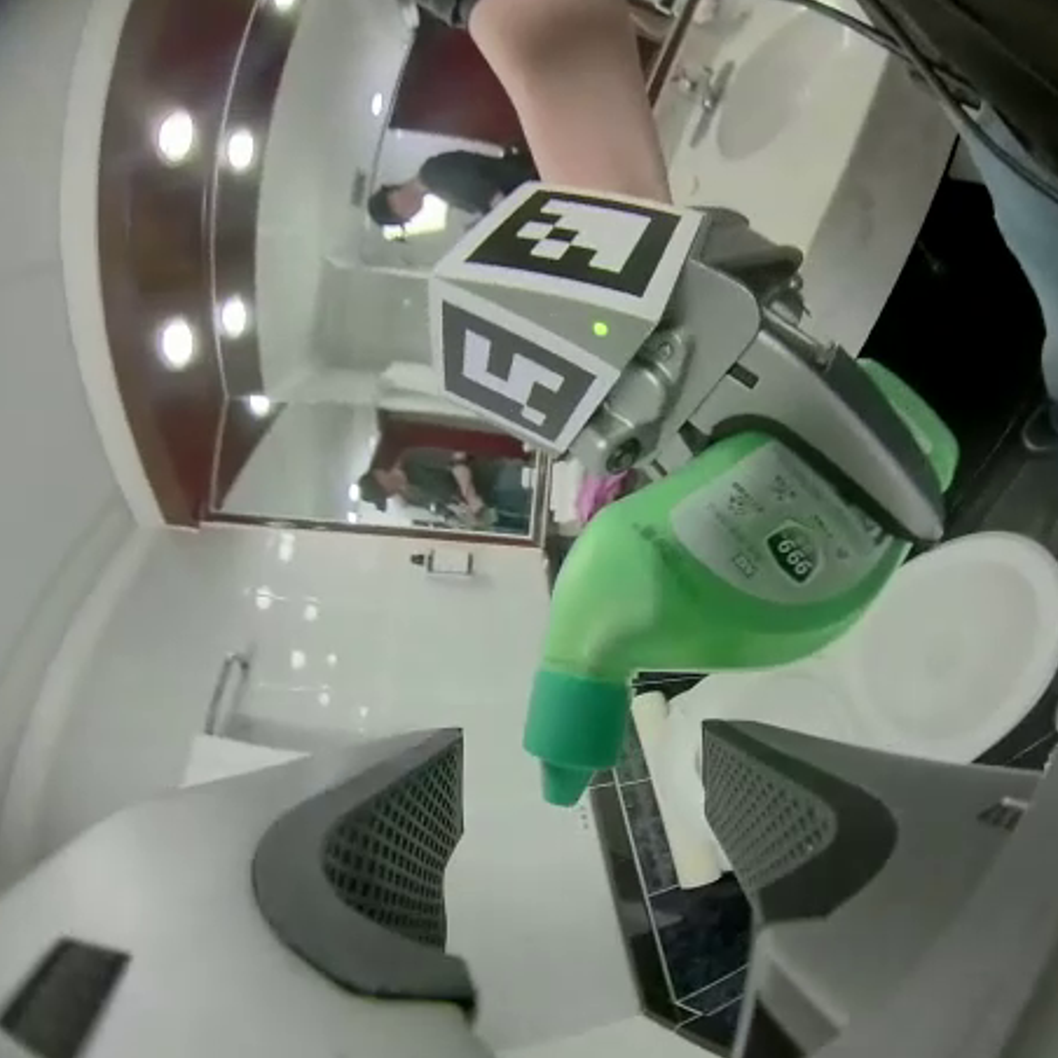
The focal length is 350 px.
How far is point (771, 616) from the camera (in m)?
0.109
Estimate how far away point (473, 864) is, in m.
0.492
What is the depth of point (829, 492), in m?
0.118
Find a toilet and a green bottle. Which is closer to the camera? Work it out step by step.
Toilet: at (885, 686), depth ≈ 60.7 cm
Green bottle: at (740, 560), depth ≈ 11.3 cm
Comparison: 11.3 < 60.7
Closer to the camera: green bottle
